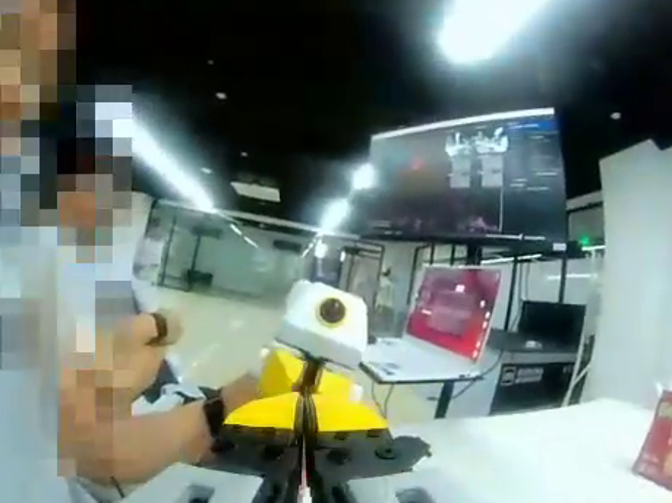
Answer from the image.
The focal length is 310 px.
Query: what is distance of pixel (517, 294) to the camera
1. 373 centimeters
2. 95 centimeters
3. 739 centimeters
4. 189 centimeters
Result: 1
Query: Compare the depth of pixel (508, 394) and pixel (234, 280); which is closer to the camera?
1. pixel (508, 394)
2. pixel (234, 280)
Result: 1
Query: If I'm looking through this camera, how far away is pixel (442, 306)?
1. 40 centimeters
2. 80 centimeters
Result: 2
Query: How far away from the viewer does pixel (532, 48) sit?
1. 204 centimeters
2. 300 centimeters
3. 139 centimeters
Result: 3
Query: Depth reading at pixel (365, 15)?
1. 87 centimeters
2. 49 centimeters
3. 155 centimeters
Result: 3
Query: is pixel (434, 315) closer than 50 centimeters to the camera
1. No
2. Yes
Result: 1
